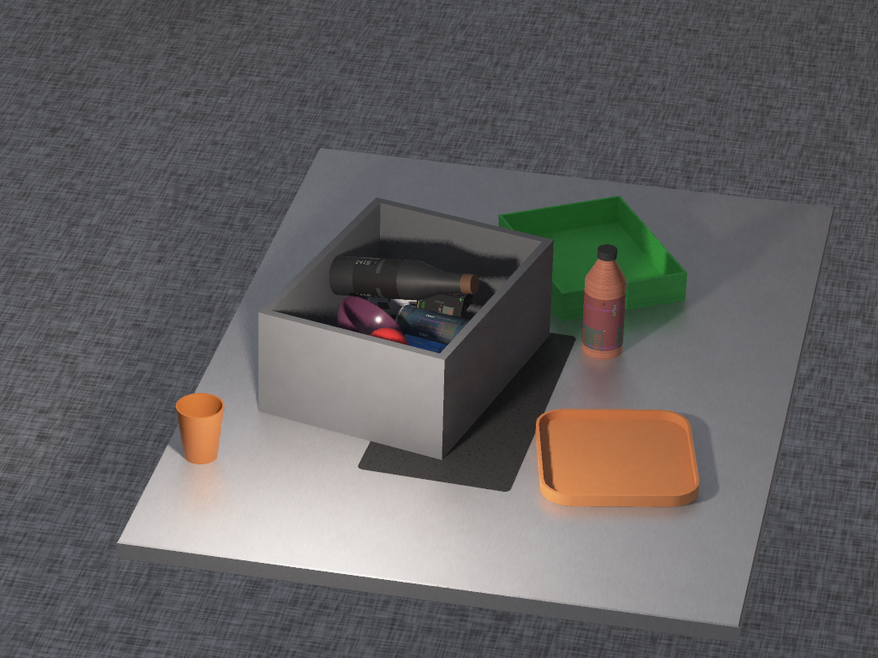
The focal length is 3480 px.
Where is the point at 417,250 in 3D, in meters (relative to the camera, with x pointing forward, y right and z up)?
(5.405, -0.033, 0.122)

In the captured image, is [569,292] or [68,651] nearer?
[569,292]

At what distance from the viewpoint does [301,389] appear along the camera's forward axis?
512.6 centimetres

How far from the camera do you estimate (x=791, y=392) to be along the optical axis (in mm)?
5263

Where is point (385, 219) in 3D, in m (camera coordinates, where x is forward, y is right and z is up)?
(5.404, -0.083, 0.170)

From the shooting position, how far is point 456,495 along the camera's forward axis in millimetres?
4995

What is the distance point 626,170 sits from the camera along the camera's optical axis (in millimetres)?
7312

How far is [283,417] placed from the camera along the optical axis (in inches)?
203.35

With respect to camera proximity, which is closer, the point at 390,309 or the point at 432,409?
the point at 432,409

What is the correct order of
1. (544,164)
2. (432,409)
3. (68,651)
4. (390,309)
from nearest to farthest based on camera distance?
(432,409) < (390,309) < (68,651) < (544,164)

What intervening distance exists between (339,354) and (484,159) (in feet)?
7.618

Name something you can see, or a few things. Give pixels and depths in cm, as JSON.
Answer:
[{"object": "bottle", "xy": [604, 307], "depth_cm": 528.6}, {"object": "cup", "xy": [200, 426], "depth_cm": 500.8}]

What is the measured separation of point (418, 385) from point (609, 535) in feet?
1.180

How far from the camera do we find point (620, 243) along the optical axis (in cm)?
564.5

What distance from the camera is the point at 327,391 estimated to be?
510.7 centimetres

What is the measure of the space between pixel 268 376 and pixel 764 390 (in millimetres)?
755

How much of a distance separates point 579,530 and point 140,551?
0.619 m

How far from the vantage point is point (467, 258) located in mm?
5371
